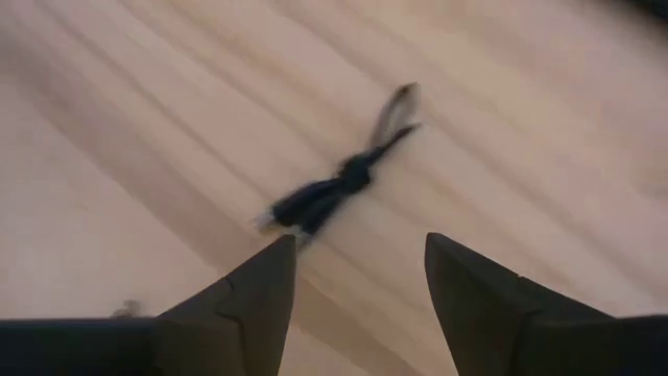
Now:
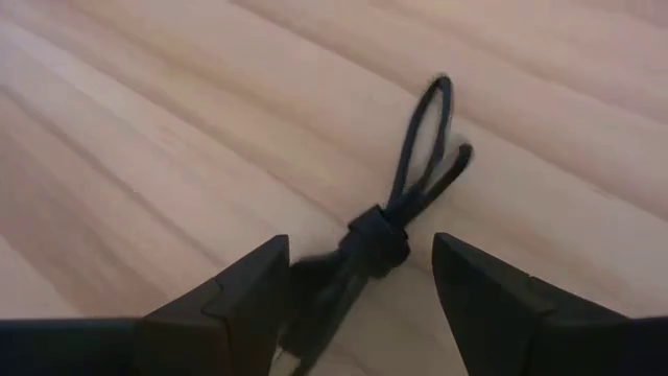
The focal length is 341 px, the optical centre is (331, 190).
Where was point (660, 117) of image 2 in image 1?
[521, 128]
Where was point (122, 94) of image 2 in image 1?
[180, 56]
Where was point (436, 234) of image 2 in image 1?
on the gripper
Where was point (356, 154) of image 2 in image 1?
[349, 125]
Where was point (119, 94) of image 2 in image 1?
[178, 55]
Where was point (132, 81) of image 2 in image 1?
[188, 48]
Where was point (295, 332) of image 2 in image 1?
[301, 230]
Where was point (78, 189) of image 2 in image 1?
[143, 122]
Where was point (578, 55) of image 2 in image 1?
[487, 85]
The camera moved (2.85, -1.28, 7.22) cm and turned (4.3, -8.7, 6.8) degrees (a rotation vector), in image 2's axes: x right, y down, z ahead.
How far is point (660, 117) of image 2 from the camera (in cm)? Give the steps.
In image 1: (521, 128)
Lens distortion: small
Corrected for the turn = (521, 128) rotated by (-4.3, 8.7, -6.8) degrees = (584, 122)
Parallax in x = 584 - 660 = -76 px
Pixels from centre = 584 - 331 = 253 px
Depth = (focal length * move right - pixels from centre * move ahead) / parallax = (341 * 2.85 - 253 * 7.22) / (-76) = (971.85 - 1826.66) / (-76) = -854.81 / (-76) = 11.2 cm
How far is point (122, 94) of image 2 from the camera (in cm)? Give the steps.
In image 1: (180, 56)
Lens distortion: small
Corrected for the turn = (180, 56) rotated by (-4.3, 8.7, -6.8) degrees = (229, 105)
Parallax in x = 229 - 122 = 107 px
Pixels from centre = 229 - 331 = -102 px
Depth = (focal length * move right - pixels from centre * move ahead) / parallax = (341 * 2.85 - (-102) * 7.22) / 107 = (971.85 - (-736.44)) / 107 = 1708.29 / 107 = 16.0 cm
